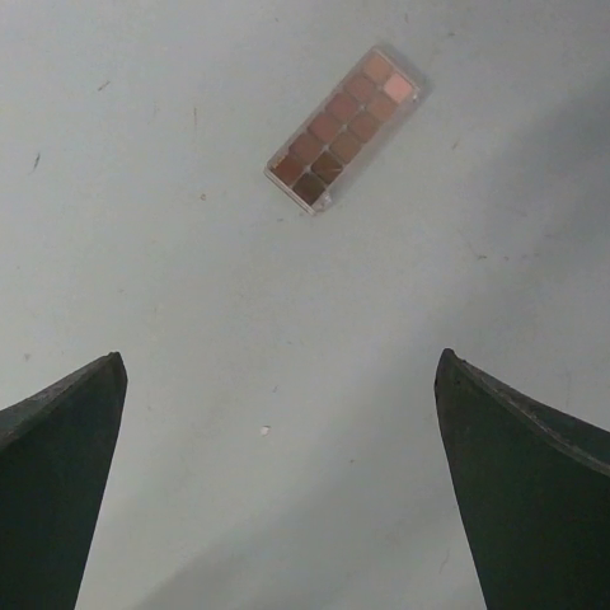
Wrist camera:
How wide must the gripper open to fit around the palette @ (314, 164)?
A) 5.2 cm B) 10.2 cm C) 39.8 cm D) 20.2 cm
A

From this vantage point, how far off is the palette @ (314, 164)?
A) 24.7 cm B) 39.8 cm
B

